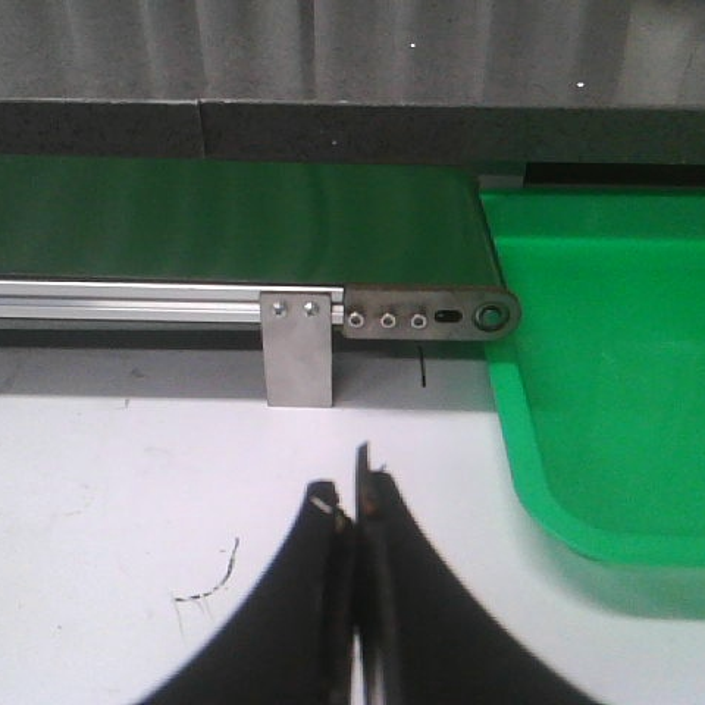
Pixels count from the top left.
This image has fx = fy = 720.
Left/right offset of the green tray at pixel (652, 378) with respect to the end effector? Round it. Right by 6 inches.
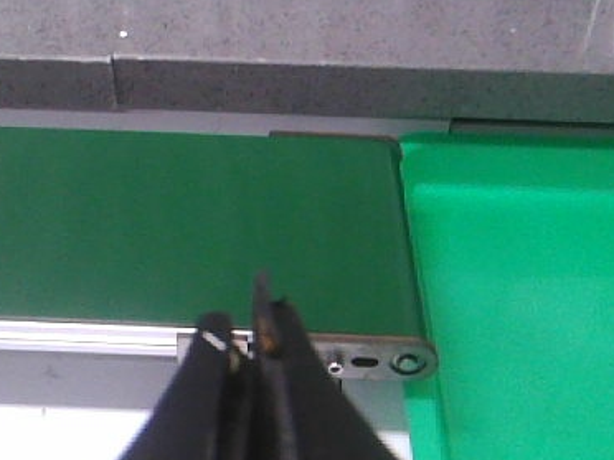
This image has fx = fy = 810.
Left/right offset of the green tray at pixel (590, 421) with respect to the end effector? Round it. Right by 7 inches.
